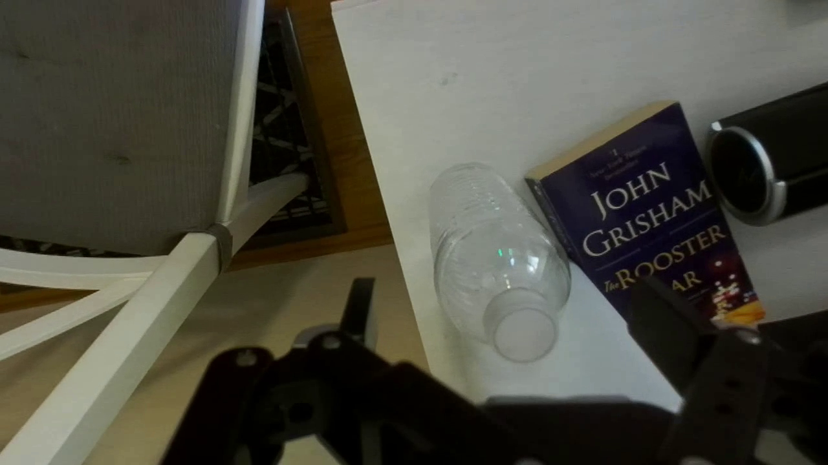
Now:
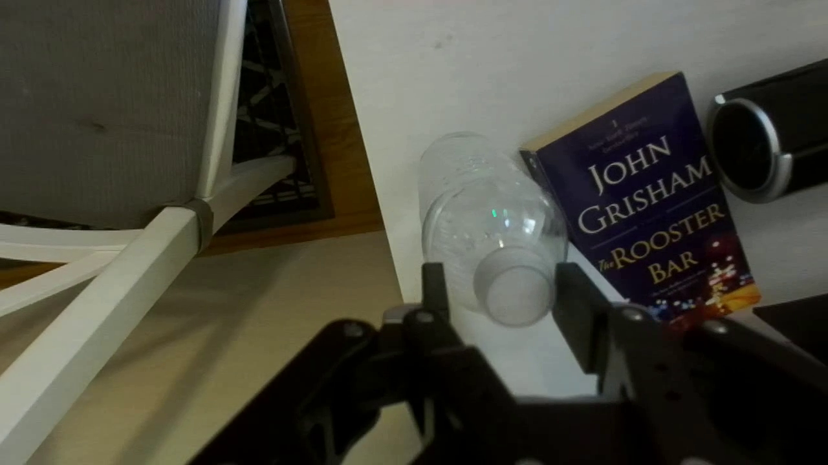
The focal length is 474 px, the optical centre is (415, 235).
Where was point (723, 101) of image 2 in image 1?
[719, 128]
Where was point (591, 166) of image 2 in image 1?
[594, 193]
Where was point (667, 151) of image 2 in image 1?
[667, 177]
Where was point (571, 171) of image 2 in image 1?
[574, 197]
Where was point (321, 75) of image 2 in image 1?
[332, 94]
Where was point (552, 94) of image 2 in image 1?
[554, 124]
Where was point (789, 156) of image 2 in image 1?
[783, 183]
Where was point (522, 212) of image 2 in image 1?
[526, 252]
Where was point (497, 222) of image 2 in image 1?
[503, 261]
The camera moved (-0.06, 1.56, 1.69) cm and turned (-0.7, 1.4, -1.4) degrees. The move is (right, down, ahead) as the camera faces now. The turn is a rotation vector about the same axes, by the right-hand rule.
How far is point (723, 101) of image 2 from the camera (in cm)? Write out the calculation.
Same point in image 1: (719, 128)
Lens distortion: small
Corrected for the turn = (719, 128) rotated by (0.7, -1.4, 1.4) degrees = (706, 131)
Parallax in y = 131 - 101 = 30 px
Pixels from centre = 131 - 235 = -104 px
Depth = (focal length × move down - pixels from centre × move ahead) / parallax = (474 × 1.56 - (-104) × 1.69) / 30 = (739.44 - (-175.76)) / 30 = 915.2 / 30 = 30.5 cm
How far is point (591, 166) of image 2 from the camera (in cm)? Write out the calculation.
Same point in image 1: (594, 193)
Lens distortion: small
Corrected for the turn = (594, 193) rotated by (0.7, -1.4, 1.4) degrees = (582, 192)
Parallax in y = 192 - 166 = 26 px
Pixels from centre = 192 - 235 = -43 px
Depth = (focal length × move down - pixels from centre × move ahead) / parallax = (474 × 1.56 - (-43) × 1.69) / 26 = (739.44 - (-72.67)) / 26 = 812.11 / 26 = 31.2 cm
